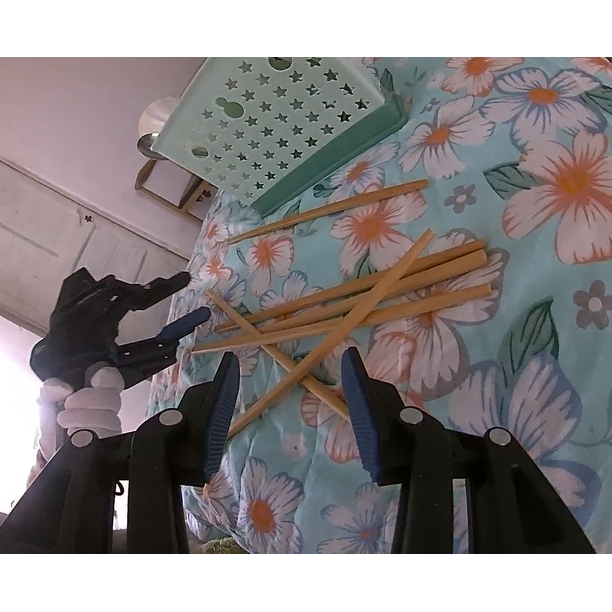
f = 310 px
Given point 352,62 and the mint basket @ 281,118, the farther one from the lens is the mint basket @ 281,118.
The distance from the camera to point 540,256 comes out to 94mm.
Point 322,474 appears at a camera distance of 135mm.
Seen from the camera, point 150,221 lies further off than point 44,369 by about 1477mm.
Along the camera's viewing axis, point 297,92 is 186mm out.
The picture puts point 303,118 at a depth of 208mm.
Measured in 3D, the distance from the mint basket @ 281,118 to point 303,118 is 18mm.
